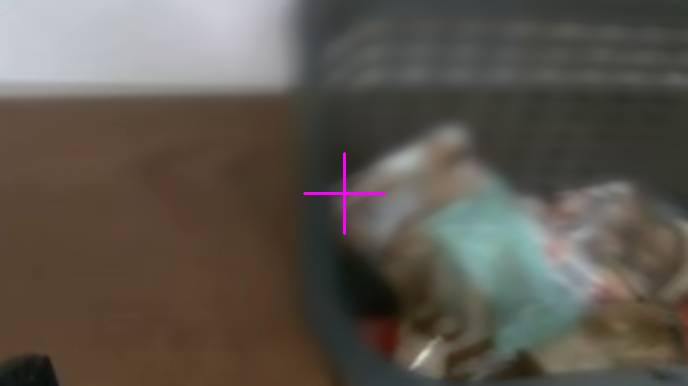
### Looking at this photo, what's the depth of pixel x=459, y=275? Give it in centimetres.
49.9

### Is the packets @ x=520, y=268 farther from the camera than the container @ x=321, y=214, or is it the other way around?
packets

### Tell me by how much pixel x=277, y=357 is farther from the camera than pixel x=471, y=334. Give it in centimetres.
8.5

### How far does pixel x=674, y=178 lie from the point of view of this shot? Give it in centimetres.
62.8

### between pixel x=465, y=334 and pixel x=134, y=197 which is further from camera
pixel x=134, y=197

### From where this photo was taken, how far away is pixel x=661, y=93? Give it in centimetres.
54.6

